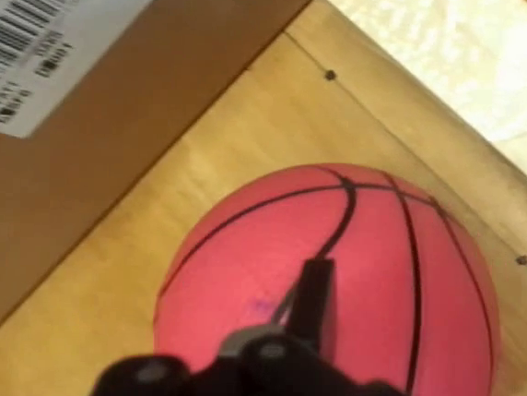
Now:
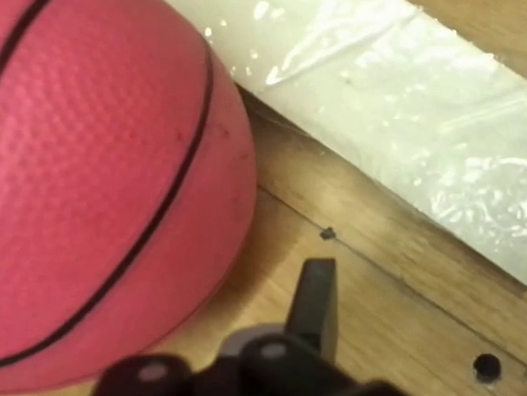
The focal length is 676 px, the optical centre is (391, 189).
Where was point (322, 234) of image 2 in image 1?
[518, 259]
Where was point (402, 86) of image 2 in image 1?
out of view
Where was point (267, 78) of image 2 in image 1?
[505, 132]
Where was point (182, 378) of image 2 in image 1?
on the gripper
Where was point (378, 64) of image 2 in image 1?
out of view
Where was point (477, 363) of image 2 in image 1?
out of view
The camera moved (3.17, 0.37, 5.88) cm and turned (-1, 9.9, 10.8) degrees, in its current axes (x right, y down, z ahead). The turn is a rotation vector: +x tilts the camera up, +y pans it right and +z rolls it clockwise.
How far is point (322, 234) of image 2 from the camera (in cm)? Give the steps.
Match in image 1: (518, 259)
Lens distortion: small
With the camera's turn undone = (518, 259) rotated by (1, -9.9, -10.8) degrees = (410, 232)
Shift in x = 410 − 322 = 88 px
Pixels from centre = 410 − 391 = 19 px
Depth = (focal length × move right − pixels from centre × move ahead) ÷ shift = (676 × 3.17 − 19 × 5.88) ÷ 88 = (2142.92 − 111.72) ÷ 88 = 2031.2 ÷ 88 = 23.1 cm
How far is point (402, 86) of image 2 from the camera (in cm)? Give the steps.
Match in image 1: out of view, so can't triangulate
Estimated depth ≈ 21.2 cm
